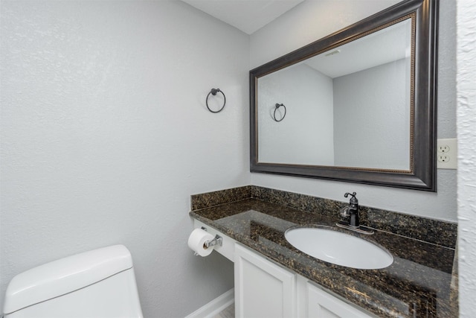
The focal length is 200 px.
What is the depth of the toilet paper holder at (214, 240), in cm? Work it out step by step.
Edge pixels: (205, 227), (205, 248)
Physical span ≈ 12.3 cm
Apparent span = 248 - 227 = 21 px
Depth = focal length * physical span / apparent span = 200 * 12.3 / 21 = 117.1 cm
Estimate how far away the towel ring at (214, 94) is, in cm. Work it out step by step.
Edge pixels: (215, 88), (215, 113)
Physical span ≈ 19.0 cm
Apparent span = 113 - 88 = 25 px
Depth = focal length * physical span / apparent span = 200 * 19.0 / 25 = 152.0 cm
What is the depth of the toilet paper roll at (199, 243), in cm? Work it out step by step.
Edge pixels: (189, 235), (213, 249)
Physical span ≈ 16.3 cm
Apparent span = sqrt((213 - 189)^2 + (249 - 235)^2) = 28 px
Depth = focal length * physical span / apparent span = 200 * 16.3 / 28 = 116.4 cm
